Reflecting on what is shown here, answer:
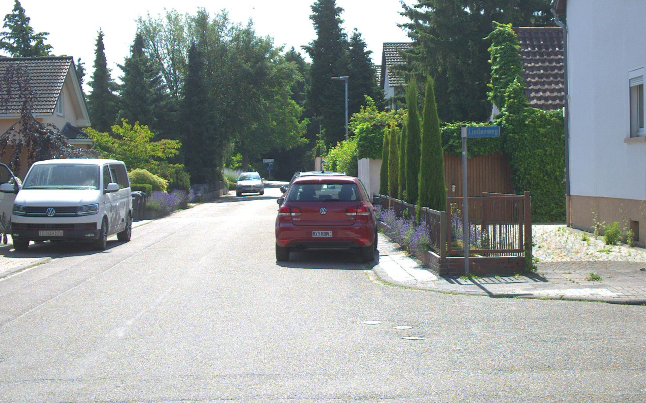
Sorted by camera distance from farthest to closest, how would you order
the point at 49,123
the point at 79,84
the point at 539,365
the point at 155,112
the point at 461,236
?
the point at 155,112 > the point at 79,84 > the point at 49,123 > the point at 461,236 > the point at 539,365

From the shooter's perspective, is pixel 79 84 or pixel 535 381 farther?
pixel 79 84

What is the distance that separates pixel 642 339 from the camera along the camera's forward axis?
10.7 m

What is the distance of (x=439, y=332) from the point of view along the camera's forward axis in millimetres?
11216

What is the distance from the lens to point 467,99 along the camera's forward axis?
55.5 metres

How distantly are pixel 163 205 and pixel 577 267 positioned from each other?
24.4 meters

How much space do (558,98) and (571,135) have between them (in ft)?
4.27

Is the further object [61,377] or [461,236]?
[461,236]

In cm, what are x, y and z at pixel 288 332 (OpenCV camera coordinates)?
(-31, 130, 1113)

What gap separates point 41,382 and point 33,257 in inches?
562

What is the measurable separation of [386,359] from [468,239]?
8707mm

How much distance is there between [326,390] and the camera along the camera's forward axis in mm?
8205

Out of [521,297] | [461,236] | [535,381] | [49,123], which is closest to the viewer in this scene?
[535,381]

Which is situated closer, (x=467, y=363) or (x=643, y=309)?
(x=467, y=363)

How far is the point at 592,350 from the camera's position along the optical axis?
9919 mm

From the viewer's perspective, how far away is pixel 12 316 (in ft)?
43.6

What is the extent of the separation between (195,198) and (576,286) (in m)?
35.5

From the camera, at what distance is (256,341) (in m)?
10.6

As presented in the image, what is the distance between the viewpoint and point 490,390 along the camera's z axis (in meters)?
8.00

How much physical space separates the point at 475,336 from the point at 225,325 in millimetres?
2556

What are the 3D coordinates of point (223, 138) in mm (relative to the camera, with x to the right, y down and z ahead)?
(-5637, -3376, 66576)

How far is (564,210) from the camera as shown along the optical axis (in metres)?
31.1

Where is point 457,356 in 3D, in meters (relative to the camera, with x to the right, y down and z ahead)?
(1.14, 1.31, 9.59)
